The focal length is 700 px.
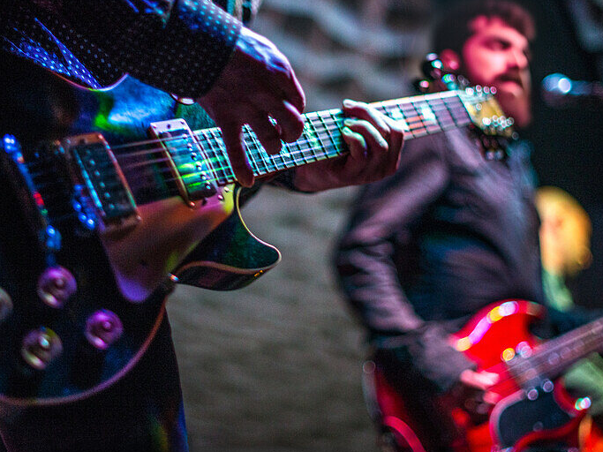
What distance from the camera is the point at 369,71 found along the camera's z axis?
139 inches

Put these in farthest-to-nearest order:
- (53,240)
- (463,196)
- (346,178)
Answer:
(463,196), (346,178), (53,240)

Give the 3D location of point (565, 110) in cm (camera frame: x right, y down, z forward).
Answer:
(116, -51, 309)

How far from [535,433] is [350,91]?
6.71ft

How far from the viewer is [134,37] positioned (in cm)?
85

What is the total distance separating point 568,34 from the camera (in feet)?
10.3

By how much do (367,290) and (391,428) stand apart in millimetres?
351

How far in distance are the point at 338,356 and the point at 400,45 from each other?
160 centimetres

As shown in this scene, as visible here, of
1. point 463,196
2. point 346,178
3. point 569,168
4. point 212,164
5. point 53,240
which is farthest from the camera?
point 569,168

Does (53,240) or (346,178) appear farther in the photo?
(346,178)

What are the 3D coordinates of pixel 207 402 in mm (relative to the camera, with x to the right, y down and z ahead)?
(-387, 719, 2879)

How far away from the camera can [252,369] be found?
3.14m

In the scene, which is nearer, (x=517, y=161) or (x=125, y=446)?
(x=125, y=446)

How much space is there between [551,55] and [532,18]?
0.31m

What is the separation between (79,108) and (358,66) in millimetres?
2738

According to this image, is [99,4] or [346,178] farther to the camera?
[346,178]

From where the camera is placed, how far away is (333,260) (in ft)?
6.52

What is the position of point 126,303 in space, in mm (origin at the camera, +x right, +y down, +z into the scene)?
(-221, 97, 882)

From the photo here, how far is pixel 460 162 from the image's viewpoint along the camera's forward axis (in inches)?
78.6

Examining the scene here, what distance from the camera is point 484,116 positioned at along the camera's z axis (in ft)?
5.22

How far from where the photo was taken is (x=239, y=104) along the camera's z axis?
0.89m

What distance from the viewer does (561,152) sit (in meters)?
3.11

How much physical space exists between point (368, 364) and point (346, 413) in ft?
5.73
